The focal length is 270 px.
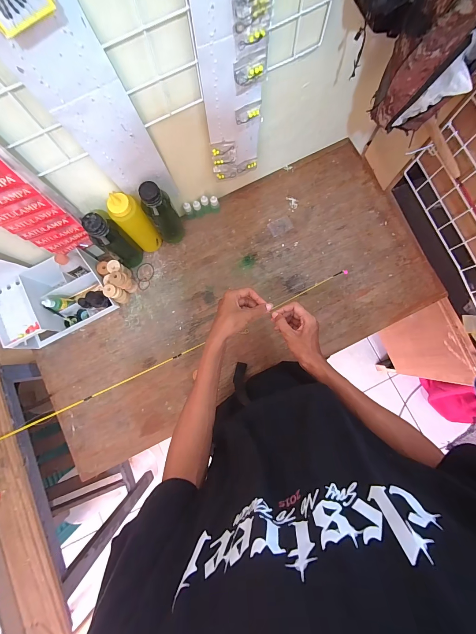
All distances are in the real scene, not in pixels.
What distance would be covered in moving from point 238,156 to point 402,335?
847 mm

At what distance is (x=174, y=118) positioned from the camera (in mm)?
453

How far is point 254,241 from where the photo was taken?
0.70 meters

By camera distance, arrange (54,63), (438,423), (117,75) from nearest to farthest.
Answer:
(54,63), (117,75), (438,423)

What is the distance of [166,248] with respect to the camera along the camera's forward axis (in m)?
0.70

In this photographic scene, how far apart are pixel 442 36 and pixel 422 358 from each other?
2.888ft

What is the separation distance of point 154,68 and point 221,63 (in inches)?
3.64

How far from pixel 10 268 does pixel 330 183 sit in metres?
0.79

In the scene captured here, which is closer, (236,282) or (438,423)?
(236,282)

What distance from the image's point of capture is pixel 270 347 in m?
0.66

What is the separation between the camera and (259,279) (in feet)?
2.24

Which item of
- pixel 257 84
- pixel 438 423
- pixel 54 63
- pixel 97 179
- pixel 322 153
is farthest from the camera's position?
pixel 438 423

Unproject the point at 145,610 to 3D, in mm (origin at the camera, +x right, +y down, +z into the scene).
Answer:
(-79, 252, 231)

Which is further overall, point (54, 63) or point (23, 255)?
point (23, 255)

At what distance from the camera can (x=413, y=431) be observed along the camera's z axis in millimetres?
388

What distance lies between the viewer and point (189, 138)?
0.51m

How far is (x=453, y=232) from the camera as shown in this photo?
64.1 cm

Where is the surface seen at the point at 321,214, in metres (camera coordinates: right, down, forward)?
(0.217, -0.268, 0.700)

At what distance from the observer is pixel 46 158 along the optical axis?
0.41 m

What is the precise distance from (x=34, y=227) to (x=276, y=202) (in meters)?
0.54

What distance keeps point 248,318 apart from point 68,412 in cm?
51.5

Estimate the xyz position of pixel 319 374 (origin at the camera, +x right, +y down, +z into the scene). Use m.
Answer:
(0.141, 0.100, 0.463)
